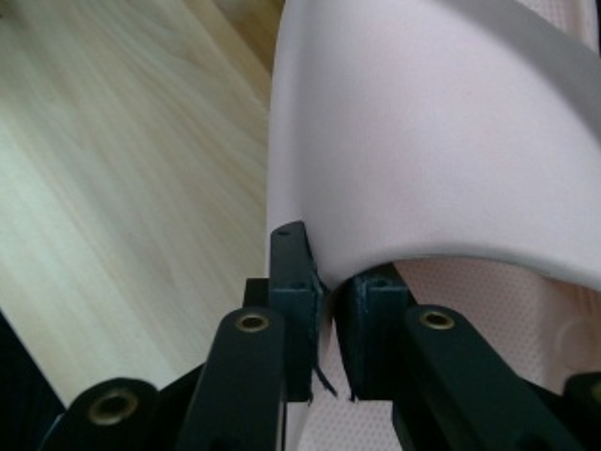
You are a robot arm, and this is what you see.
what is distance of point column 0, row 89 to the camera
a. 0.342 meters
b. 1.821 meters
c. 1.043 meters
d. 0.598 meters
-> a
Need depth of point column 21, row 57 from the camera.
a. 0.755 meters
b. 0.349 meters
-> b
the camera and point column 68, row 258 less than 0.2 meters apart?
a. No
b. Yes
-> a
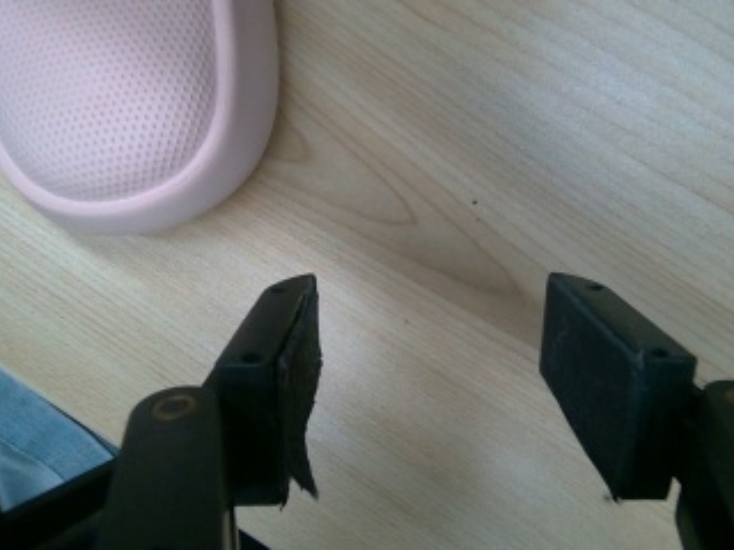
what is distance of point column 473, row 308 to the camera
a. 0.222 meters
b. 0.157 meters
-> b
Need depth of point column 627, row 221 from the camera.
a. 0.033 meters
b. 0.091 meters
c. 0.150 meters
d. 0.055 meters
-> c
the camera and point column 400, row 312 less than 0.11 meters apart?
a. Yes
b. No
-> b
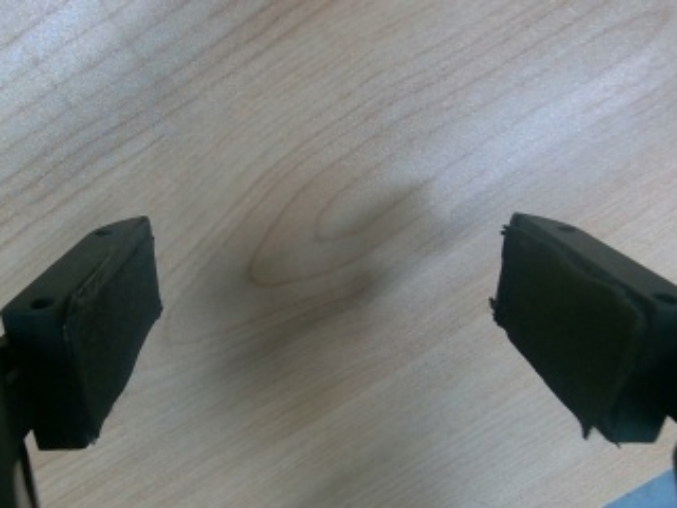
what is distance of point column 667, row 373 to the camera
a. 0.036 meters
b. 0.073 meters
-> b
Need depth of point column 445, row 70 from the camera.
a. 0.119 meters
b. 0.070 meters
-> a
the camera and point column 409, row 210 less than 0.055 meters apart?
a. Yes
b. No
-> b
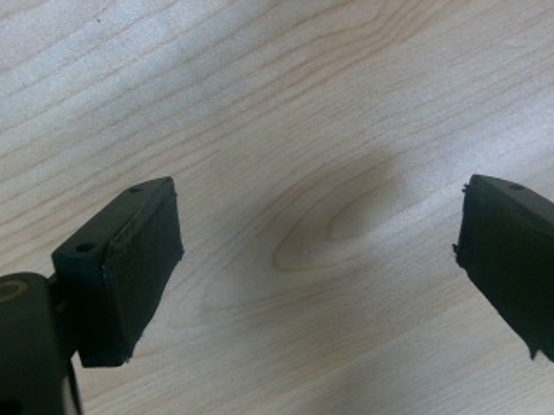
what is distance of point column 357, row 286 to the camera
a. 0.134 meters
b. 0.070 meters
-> a
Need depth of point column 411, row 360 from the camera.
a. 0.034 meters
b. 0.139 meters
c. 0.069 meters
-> b
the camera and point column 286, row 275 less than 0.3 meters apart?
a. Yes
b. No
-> a
